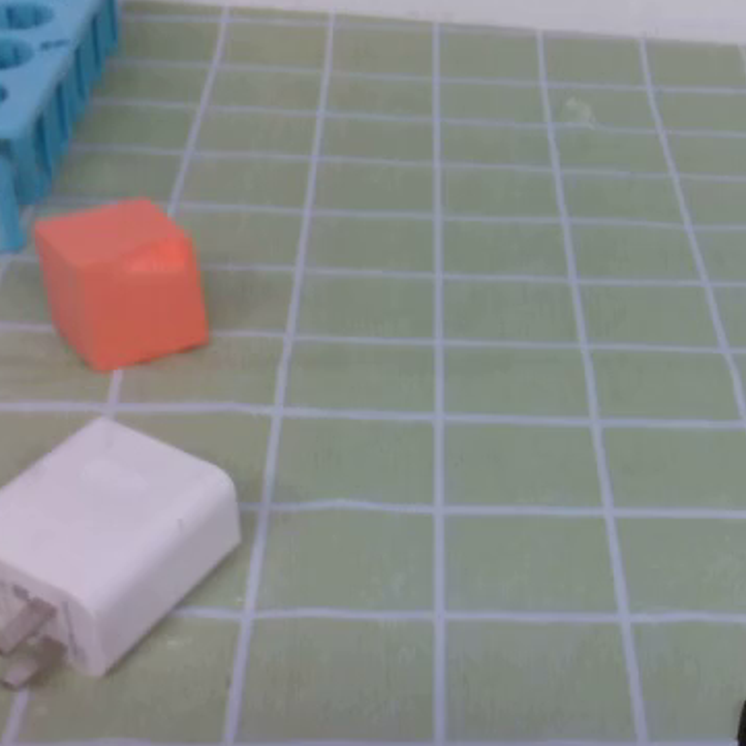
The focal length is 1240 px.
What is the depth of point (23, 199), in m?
0.437
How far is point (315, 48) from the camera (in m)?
0.568
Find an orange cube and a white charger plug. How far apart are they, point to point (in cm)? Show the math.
Orange cube: pixel (125, 282), depth: about 37.0 cm
White charger plug: pixel (89, 544), depth: about 29.5 cm
Gap across the image: about 7.4 cm
Depth gap = 37.0 - 29.5 = 7.5 cm
Straight-line distance = sqrt(gap across the image^2 + depth gap^2) = sqrt(7.4^2 + 7.5^2) = 10.5 cm
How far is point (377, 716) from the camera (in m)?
0.301
